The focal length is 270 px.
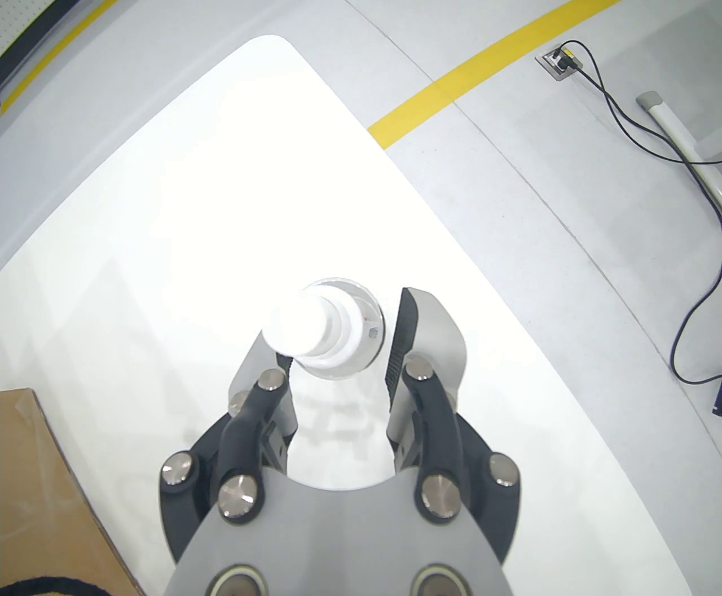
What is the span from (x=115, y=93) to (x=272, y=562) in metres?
1.705

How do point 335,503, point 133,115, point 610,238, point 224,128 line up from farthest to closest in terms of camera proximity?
point 133,115 → point 610,238 → point 224,128 → point 335,503

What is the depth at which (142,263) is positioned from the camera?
0.752ft

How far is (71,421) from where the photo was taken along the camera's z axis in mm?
231

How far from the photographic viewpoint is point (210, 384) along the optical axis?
0.693 ft

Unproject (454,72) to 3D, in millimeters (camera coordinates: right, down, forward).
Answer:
(350, -747, 848)

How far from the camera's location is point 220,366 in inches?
8.31

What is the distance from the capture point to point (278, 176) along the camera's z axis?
216mm

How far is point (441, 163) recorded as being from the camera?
82.1 cm

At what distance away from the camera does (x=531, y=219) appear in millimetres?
760

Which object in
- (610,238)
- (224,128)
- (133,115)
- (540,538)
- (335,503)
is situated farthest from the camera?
(133,115)

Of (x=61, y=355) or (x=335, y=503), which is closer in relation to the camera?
(x=335, y=503)

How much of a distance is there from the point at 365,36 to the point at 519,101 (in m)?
0.594

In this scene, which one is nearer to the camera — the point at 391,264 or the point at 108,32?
the point at 391,264

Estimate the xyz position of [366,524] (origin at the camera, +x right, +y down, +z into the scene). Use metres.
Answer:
(0.004, 0.047, 0.056)

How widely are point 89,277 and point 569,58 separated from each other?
4.482ft

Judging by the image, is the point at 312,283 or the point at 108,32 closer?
the point at 312,283

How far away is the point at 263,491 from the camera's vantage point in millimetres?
60

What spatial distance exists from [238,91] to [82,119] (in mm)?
1506

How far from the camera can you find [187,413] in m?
0.212

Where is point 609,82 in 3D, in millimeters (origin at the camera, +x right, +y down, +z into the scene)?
(858, -711, 776)

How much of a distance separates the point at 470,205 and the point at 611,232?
0.410m

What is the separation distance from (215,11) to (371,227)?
61.88 inches
